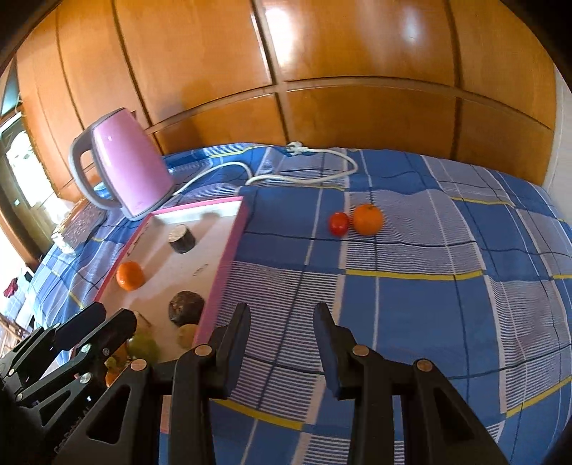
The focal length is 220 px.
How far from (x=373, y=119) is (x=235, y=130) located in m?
0.304

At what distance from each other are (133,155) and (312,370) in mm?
448

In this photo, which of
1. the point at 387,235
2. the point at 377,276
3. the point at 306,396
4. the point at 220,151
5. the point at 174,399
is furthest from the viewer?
the point at 220,151

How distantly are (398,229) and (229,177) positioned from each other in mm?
316

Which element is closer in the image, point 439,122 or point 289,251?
point 289,251

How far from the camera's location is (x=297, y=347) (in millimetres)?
171

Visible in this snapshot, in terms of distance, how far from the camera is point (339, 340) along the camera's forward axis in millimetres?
82

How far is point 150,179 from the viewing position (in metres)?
0.369

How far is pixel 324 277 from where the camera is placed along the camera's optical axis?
0.717ft

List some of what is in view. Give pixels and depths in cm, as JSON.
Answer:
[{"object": "tangerine", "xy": [368, 219], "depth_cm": 23.1}, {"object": "blue plaid cloth", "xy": [411, 315], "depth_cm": 16.6}, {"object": "small red tomato", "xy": [338, 224], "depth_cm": 24.6}]

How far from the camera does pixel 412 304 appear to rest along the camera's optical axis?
174 mm

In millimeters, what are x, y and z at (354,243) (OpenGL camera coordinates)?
(83, 7, -242)

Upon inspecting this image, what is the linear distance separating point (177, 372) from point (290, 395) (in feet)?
0.375

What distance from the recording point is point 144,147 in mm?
342

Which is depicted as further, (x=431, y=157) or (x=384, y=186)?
(x=431, y=157)

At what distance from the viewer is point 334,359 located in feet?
0.243

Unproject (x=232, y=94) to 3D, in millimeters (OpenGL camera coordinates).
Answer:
(-105, 335, -380)

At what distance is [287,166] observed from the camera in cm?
38.7
